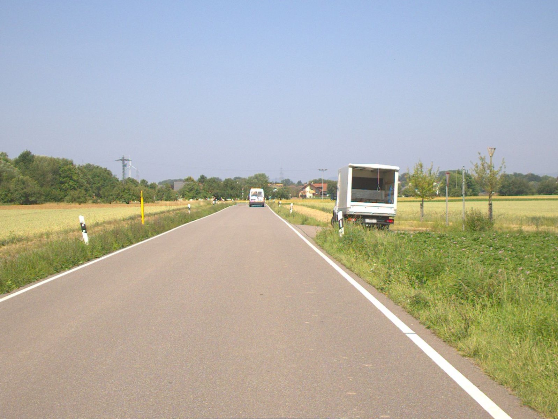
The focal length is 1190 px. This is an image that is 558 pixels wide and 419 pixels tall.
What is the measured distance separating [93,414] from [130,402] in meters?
0.41

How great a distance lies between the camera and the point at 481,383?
9593mm

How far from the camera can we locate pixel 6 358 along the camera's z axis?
1111cm

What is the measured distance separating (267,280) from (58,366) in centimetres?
977

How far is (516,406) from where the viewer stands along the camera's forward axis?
8543 mm

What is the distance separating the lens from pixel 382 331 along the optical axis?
12910 millimetres

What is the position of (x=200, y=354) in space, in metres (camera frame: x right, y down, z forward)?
(-0.73, 1.32, 10.95)

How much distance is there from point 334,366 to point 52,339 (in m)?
3.54

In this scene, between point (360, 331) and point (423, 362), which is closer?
point (423, 362)

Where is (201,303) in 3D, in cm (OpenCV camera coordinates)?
(-104, 125, 1592)

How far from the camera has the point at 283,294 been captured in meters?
17.4

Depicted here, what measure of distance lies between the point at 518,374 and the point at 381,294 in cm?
806

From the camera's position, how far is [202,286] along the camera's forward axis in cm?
1877

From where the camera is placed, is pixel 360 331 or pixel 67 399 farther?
pixel 360 331

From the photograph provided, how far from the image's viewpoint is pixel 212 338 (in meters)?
12.1

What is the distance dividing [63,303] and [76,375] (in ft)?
23.0

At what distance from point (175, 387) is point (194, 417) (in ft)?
3.69

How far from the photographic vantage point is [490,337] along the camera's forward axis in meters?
11.5

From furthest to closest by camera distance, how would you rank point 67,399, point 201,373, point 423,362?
point 423,362 > point 201,373 > point 67,399

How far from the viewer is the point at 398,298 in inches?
670

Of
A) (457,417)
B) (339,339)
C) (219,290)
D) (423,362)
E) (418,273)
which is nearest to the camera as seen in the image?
(457,417)

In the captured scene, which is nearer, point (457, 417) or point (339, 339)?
point (457, 417)

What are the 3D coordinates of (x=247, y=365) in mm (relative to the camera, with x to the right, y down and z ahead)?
(-274, 1344, 10383)
